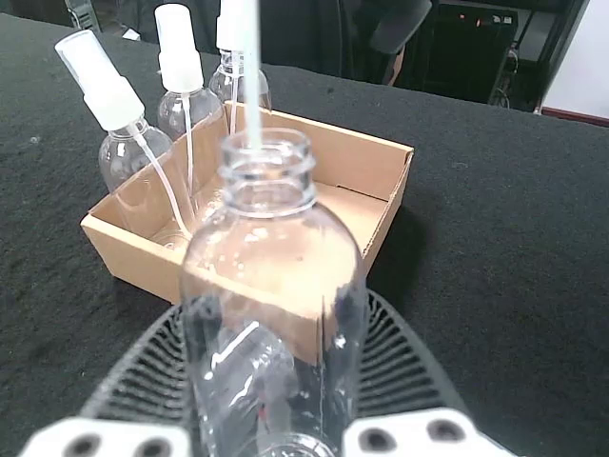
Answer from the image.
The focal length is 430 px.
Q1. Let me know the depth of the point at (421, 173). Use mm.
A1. ~395 mm

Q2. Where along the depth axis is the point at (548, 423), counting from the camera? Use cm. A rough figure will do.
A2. ~25 cm

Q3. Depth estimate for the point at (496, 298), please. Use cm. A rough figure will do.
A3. ~30 cm

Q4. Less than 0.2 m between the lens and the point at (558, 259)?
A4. no

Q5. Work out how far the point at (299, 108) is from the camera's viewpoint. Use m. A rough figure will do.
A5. ~0.48 m

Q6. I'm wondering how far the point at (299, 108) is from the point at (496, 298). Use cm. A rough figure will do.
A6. ~29 cm

